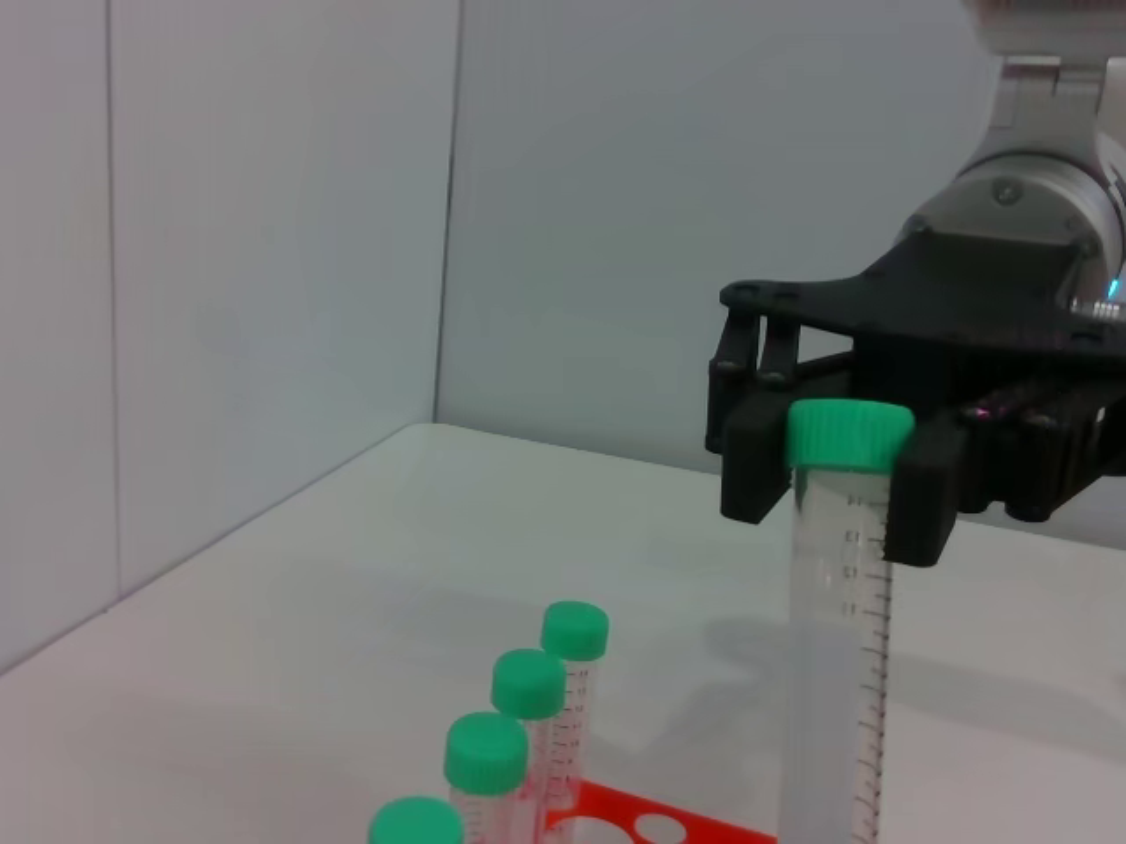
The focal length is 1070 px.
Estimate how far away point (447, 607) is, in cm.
57.6
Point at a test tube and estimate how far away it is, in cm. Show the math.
Location: (486, 742)
Endpoints: (447, 778), (523, 778)
Apparent span = 523 − 447 = 76 px
Physical span ≈ 1.9 cm
Depth = focal length × physical span ÷ apparent span = 1070 × 1.9 ÷ 76 = 26.8 cm
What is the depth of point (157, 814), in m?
0.40
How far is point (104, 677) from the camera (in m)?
0.48
